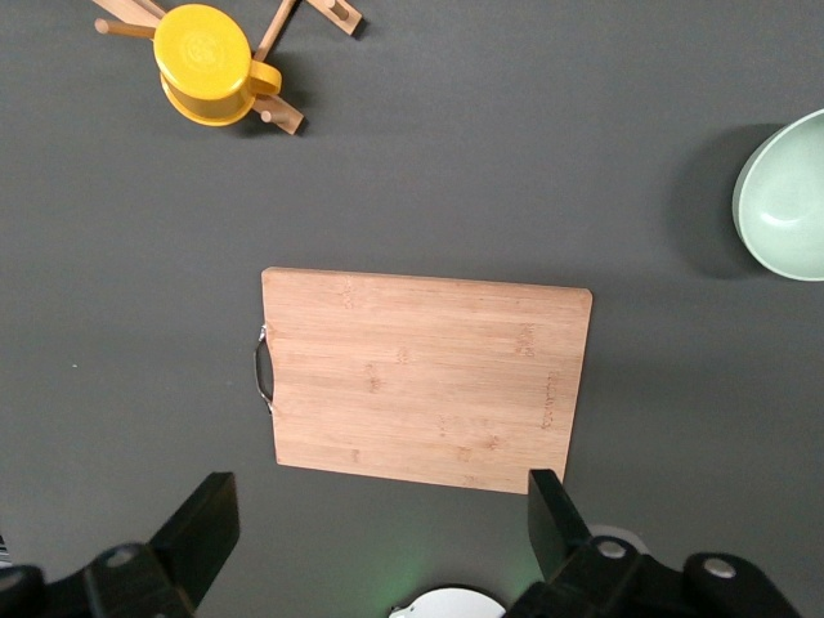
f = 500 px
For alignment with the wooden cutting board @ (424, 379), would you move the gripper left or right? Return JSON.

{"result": "right"}

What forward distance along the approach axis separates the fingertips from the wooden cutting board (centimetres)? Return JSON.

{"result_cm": 36.0}

